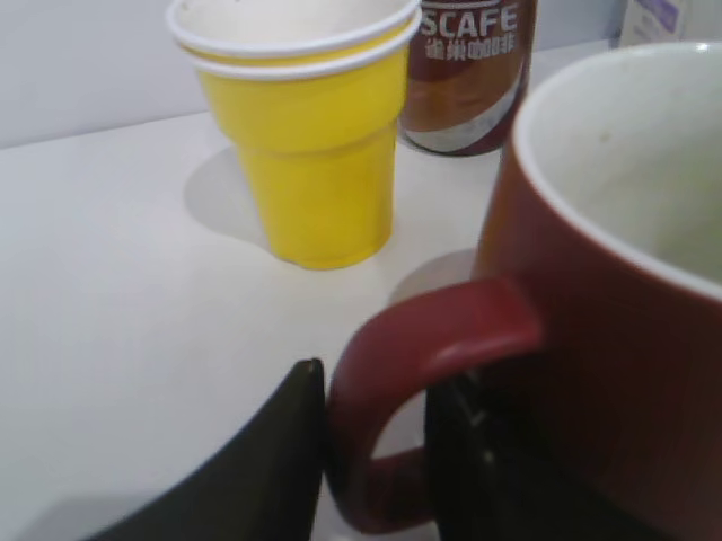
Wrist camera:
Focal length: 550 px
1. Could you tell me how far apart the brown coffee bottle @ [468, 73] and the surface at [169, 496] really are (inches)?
Roughly 7.4 in.
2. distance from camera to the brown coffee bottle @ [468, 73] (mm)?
Roughly 215 mm.
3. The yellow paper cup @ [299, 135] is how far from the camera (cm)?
Roughly 15.1 cm.
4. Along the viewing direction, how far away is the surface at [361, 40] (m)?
Roughly 0.136 m.
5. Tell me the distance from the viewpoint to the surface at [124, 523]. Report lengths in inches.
Roughly 2.5 in.
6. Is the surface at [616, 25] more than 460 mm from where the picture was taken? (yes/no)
No.
